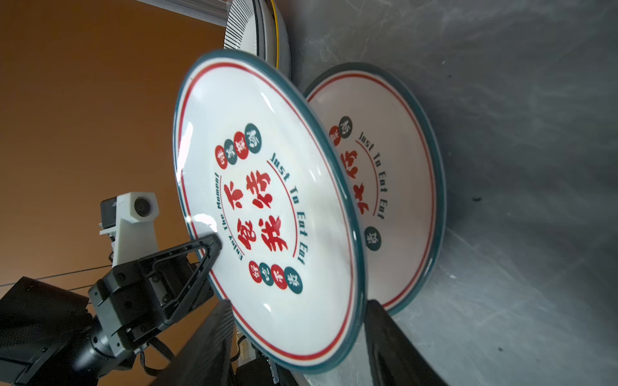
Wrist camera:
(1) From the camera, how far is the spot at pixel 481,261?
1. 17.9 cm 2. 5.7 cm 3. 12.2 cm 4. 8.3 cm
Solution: 3.
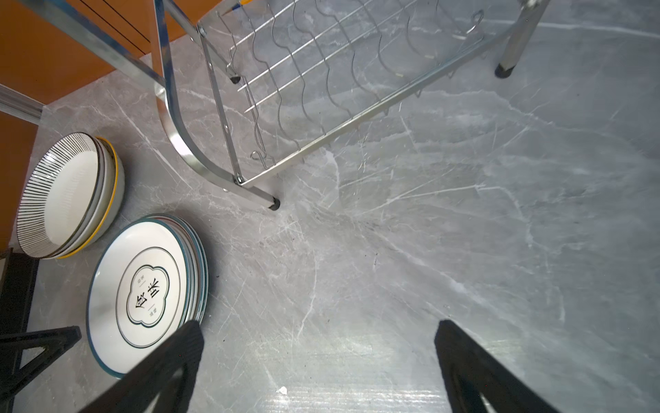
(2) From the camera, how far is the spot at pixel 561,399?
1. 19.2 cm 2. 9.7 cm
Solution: 1.
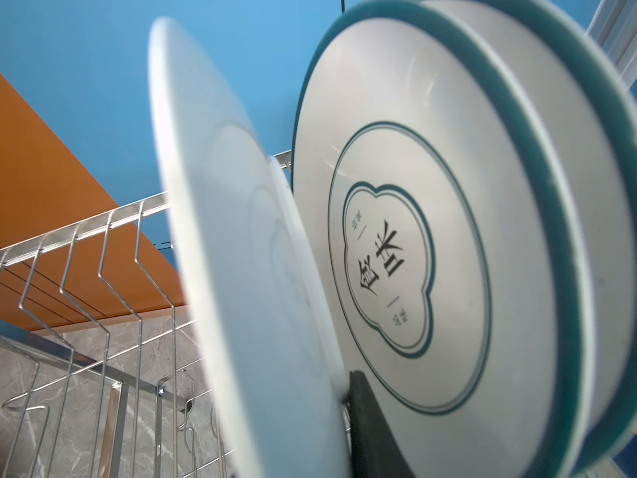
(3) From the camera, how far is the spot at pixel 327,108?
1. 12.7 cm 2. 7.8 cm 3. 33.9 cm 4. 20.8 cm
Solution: 1.
